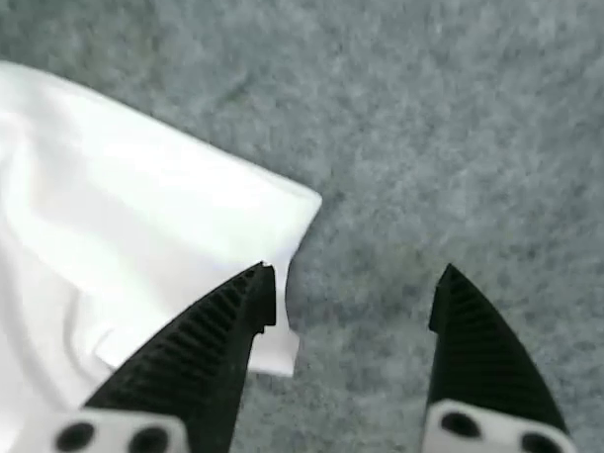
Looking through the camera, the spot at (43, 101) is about 5 inches away.
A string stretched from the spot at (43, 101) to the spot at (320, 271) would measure 4 inches.
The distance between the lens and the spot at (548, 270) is 6 inches.
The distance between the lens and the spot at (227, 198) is 6 inches.
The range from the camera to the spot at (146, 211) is 6 inches.
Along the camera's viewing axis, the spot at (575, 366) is 7 inches out.
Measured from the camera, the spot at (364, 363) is 7 inches away.
